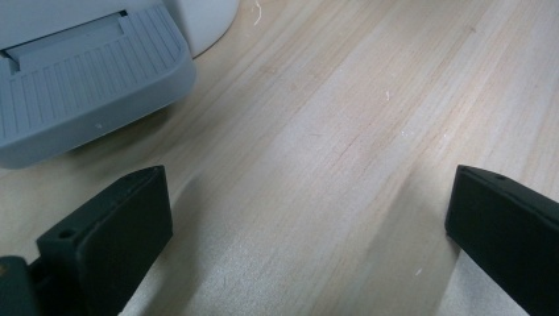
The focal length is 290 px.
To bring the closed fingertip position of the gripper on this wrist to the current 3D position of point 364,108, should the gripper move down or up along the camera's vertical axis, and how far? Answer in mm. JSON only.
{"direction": "up", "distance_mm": 28}

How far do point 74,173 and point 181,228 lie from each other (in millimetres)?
48

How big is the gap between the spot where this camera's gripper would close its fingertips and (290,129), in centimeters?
2.0

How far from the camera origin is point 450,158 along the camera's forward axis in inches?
4.35

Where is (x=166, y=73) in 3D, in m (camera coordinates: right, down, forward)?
(-0.034, -0.026, 0.087)

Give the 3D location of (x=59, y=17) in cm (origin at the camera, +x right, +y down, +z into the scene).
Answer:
(-7.1, -4.5, 9.2)

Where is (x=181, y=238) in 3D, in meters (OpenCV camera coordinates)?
(-0.033, 0.027, 0.097)

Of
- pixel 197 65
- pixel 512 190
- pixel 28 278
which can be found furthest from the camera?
pixel 197 65

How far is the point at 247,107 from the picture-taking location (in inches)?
4.76

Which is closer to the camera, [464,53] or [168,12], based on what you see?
[168,12]

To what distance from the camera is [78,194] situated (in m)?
0.103

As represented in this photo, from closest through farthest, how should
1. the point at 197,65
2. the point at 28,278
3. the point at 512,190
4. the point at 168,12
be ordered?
the point at 28,278
the point at 512,190
the point at 168,12
the point at 197,65

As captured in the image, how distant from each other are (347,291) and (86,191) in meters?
0.098

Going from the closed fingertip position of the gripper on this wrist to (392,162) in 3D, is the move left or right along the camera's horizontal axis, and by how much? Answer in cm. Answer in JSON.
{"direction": "right", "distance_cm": 3.4}

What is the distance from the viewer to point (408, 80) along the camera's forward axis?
0.128m

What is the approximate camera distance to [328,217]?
10.0 cm

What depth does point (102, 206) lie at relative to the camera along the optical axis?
61mm

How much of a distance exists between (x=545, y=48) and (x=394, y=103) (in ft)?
0.280

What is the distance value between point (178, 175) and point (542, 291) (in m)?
0.107

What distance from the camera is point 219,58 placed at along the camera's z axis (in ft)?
0.437

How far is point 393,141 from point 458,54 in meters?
0.062

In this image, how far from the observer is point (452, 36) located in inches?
5.54

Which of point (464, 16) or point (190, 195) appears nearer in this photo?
point (190, 195)

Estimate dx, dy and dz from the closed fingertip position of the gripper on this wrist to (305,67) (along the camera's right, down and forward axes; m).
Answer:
(0.002, -0.049, 0.017)

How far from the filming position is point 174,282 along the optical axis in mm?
90

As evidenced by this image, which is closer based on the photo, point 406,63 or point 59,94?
point 59,94

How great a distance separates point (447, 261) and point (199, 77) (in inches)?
4.74
